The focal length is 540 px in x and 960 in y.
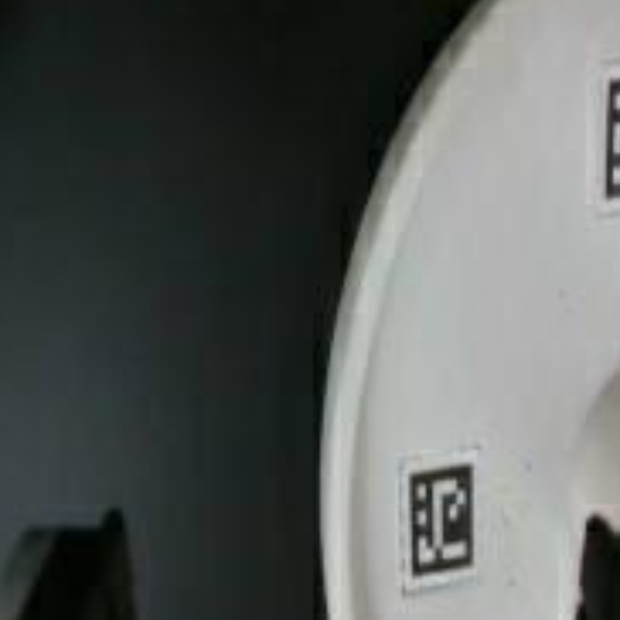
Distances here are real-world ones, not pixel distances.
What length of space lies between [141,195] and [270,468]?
61 millimetres

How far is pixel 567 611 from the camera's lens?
180 mm

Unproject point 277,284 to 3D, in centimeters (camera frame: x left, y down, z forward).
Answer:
(1.0, -0.4, 16.2)

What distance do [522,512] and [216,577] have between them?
0.099 m

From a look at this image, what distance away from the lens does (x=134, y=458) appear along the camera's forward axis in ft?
0.544

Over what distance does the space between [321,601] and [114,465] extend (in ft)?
0.229

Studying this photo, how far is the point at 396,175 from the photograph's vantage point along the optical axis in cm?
14.5

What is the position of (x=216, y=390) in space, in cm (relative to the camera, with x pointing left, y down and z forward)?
(2.9, 1.4, 16.5)

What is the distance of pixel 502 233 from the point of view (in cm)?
16.1

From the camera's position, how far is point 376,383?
164 mm

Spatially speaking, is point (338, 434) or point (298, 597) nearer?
point (338, 434)

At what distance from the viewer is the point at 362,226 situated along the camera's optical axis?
156 mm

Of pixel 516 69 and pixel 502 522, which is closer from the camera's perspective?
pixel 516 69

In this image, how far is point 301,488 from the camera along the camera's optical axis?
171mm

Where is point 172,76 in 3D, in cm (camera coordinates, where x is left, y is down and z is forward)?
(3.9, -3.7, 15.1)

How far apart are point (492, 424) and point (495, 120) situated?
0.175ft

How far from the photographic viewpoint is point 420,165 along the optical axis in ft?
0.472

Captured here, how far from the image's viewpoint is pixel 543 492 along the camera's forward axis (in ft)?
0.571

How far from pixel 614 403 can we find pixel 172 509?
0.138 metres

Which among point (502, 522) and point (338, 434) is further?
point (502, 522)

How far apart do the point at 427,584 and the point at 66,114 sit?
0.135 metres
